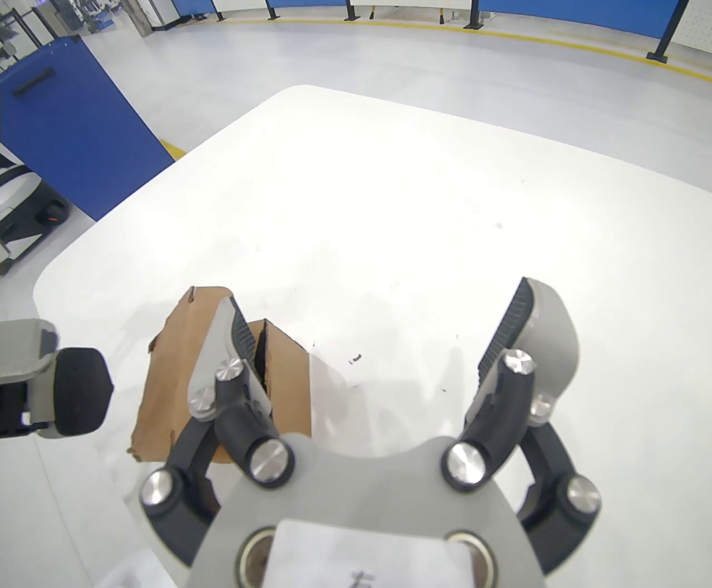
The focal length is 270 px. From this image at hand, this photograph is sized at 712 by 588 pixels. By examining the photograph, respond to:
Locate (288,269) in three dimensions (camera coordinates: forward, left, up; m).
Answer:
(0.301, 0.088, 0.013)

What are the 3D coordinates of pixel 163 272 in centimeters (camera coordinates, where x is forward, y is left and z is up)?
(32.2, 25.6, 1.2)

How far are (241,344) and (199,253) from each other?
29.2cm

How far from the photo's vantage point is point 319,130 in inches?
17.83

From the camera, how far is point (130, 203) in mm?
412

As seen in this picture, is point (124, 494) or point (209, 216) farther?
point (209, 216)

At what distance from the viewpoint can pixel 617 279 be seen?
0.819ft

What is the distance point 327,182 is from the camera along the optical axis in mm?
374

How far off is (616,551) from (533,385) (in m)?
0.201

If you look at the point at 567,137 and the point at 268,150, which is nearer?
the point at 268,150

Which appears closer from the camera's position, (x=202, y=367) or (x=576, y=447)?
(x=202, y=367)

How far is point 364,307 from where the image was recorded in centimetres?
26.5

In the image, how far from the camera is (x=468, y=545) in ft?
0.156

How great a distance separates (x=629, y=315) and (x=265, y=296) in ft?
1.125

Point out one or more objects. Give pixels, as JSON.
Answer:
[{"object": "carton", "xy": [166, 389]}]

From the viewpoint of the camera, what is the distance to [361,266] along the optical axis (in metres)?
0.292

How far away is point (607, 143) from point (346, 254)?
1785 mm

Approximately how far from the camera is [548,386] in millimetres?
75
